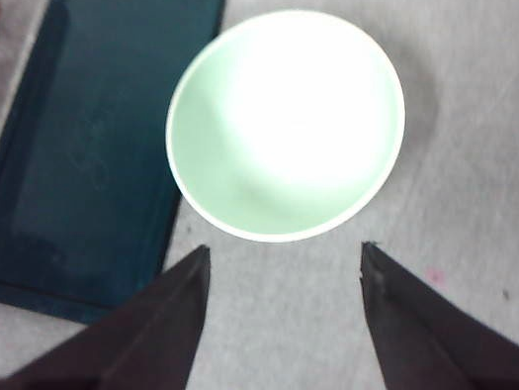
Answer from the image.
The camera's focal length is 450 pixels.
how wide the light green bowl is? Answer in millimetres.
135 mm
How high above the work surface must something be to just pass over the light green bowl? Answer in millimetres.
51 mm
